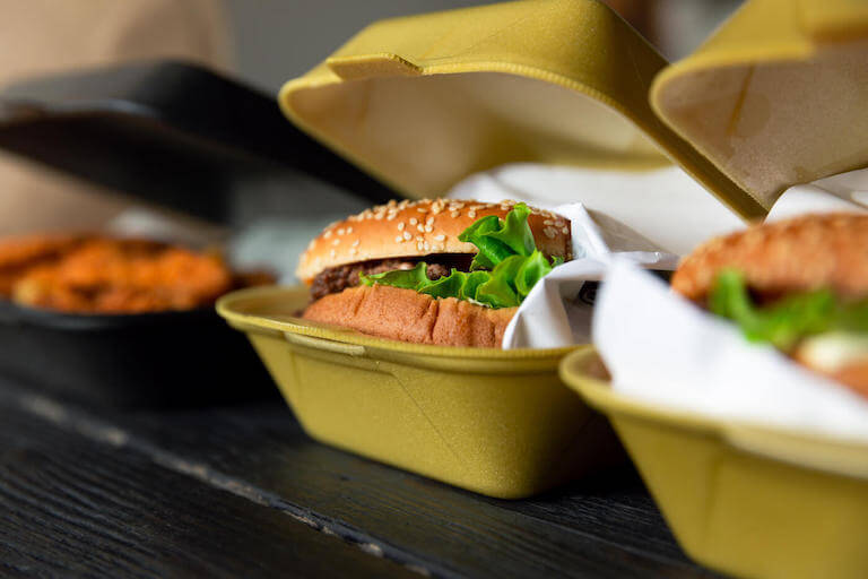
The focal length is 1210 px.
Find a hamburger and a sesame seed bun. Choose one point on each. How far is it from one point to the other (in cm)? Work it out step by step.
Hamburger: at (432, 269), depth ≈ 48.5 cm
Sesame seed bun: at (418, 233), depth ≈ 48.1 cm
Gap across the image ≈ 1.5 cm
Depth gap = 48.5 − 48.1 = 0.4 cm
Total distance = √(gap across the image² + depth gap²) = √(1.5² + 0.4²) = 1.6 cm
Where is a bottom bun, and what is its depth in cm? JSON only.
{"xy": [413, 317], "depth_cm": 45.5}
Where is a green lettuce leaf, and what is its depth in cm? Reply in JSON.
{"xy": [488, 265], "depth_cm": 46.8}
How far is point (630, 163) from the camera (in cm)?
54.1
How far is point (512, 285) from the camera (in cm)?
45.7
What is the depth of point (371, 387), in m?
0.473
